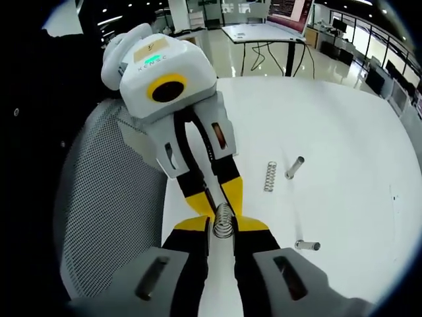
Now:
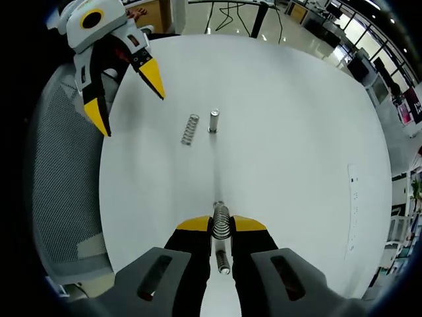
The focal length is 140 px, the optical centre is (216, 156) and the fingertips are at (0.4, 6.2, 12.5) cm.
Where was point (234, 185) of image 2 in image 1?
[311, 224]
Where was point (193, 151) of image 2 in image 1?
[275, 197]
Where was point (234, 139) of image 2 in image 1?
[307, 181]
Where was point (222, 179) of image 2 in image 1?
[301, 221]
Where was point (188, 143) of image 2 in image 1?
[271, 190]
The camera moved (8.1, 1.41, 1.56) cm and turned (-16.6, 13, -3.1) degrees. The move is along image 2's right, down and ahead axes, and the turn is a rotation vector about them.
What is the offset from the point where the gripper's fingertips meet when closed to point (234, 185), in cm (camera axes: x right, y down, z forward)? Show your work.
In image 1: (311, 224)
Lens distortion: too large to triangulate
Depth by eye ≈ 21.3 cm
Right of the camera ≈ 2.8 cm
Down from the camera ≈ 4.6 cm
Offset = (right, down, depth) − fingertips = (2.8, 4.6, 21.3) − (0.4, 6.2, 12.5) = (2.4, -1.6, 8.8) cm
Between the fingers? no
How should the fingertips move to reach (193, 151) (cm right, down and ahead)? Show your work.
In image 1: (275, 197)
Lens distortion: too large to triangulate
Depth by eye ≈ 22.3 cm
Right of the camera = (x − centre x) × depth ÷ focal length = (193 − 216) × 22.3 ÷ 140 = -3.7 cm
Down from the camera = (y − centre y) × depth ÷ focal length = (151 − 156) × 22.3 ÷ 140 = -0.8 cm
Offset = (right, down, depth) − fingertips = (-3.7, -0.8, 22.3) − (0.4, 6.2, 12.5) = (-4.1, -7.0, 9.8) cm
Between the fingers? no
